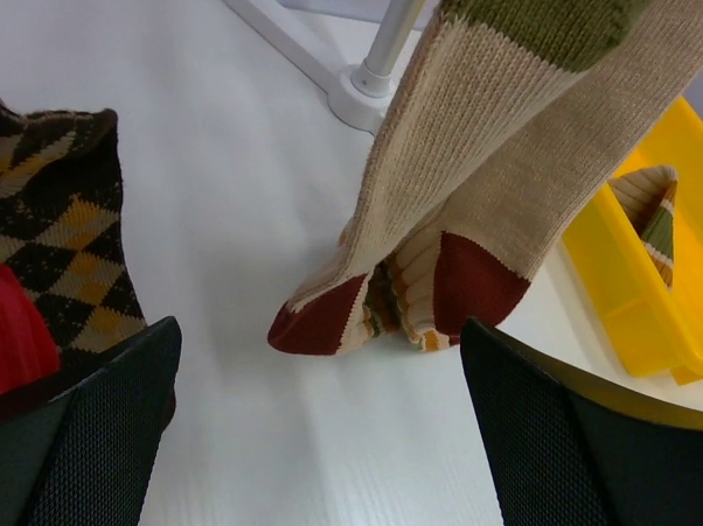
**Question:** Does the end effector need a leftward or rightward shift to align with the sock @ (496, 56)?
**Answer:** I'd say right.

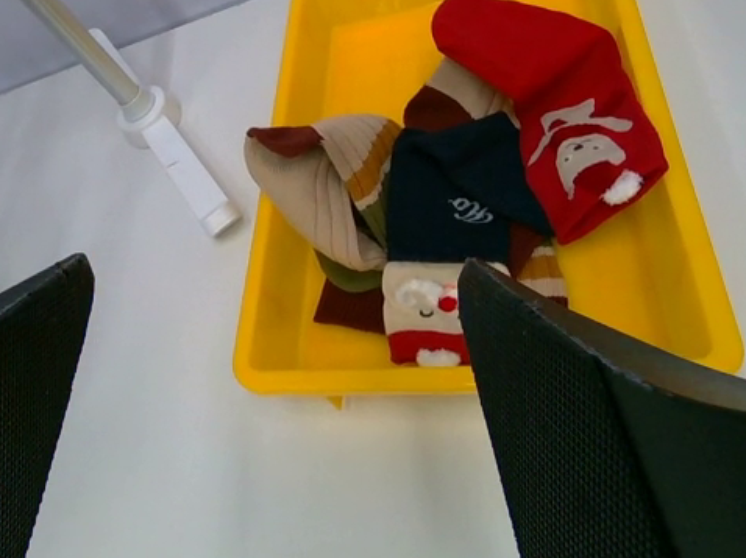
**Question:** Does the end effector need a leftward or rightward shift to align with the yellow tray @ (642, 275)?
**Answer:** I'd say right.

